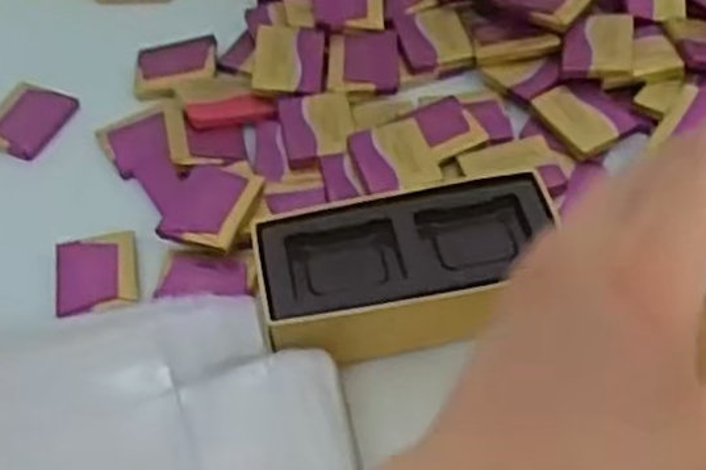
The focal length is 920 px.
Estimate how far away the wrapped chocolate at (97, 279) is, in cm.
37.3
